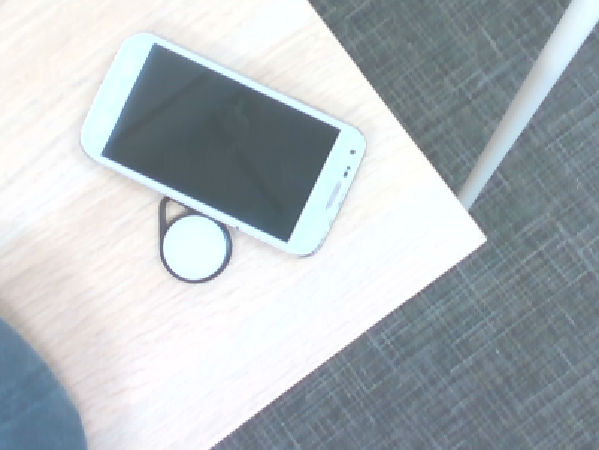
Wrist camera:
Prompt: Relative to the camera, is the small round disc at (193, 248) nearer than pixel (593, 437)?
Response: Yes.

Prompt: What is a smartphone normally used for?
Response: It is used for making calls, sending messages and running apps.

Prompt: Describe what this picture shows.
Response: A white smartphone with a dark screen lies on a pale wooden tabletop beside a round white tag in a black holder, with grey carpet below the table.

Prompt: Let me know the depth of the white phone at (224, 144). Answer in cm. Spell it out.
Response: Forty-four centimetres.

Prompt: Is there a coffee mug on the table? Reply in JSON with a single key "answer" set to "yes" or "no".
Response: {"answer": "no"}

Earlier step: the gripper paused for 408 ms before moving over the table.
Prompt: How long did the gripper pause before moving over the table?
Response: The gripper paused for 408 ms.

